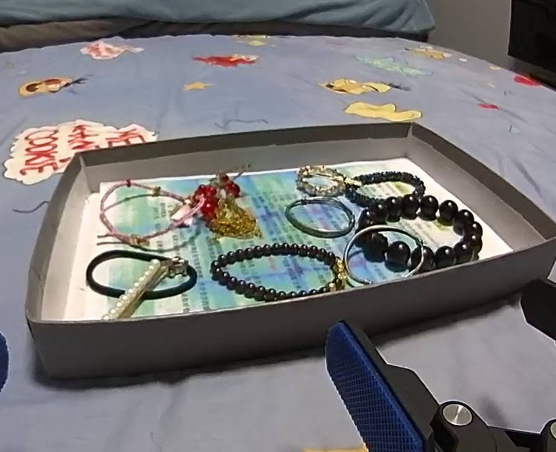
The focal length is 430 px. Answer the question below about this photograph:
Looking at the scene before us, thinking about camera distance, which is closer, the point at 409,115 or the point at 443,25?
the point at 409,115

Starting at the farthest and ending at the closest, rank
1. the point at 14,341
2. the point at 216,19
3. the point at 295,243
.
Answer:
the point at 216,19 > the point at 295,243 > the point at 14,341

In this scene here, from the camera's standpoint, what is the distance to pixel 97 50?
0.805 m

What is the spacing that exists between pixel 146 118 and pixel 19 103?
8.70 inches

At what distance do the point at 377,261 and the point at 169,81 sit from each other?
488mm

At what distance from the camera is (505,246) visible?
267 millimetres

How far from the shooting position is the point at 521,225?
0.845ft

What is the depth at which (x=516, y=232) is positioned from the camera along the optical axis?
26.2 centimetres

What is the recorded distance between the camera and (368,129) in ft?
1.175

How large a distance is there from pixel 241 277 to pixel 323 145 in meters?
0.164

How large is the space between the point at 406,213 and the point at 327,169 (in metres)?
0.079

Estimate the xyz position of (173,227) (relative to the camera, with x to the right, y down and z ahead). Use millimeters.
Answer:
(-66, 1, 263)

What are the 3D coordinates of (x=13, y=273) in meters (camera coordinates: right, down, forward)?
(-0.150, 0.029, 0.210)

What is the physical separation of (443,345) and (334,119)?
0.332 meters

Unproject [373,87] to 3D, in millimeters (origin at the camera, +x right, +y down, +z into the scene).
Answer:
(157, -210, 631)

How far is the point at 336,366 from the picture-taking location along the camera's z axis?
0.110 m

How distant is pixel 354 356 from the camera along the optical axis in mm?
100

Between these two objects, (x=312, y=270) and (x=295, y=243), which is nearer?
(x=312, y=270)

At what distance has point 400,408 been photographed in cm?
7.9

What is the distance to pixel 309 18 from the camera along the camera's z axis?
1143mm

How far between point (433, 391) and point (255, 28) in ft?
3.750

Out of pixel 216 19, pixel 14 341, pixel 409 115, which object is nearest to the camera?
pixel 14 341

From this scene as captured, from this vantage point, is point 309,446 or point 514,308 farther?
point 514,308
